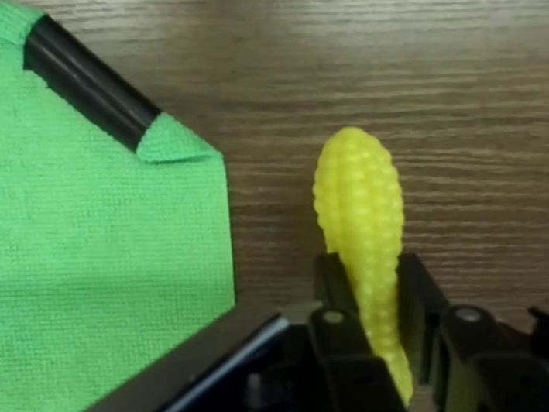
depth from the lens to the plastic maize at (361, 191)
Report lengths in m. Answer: 0.165 metres
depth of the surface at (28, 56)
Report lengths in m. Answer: 0.200 metres
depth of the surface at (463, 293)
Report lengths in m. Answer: 0.222 metres
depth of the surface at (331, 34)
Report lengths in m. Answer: 0.208 metres
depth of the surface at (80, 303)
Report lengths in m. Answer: 0.217 metres
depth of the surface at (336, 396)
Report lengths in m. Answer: 0.096 metres
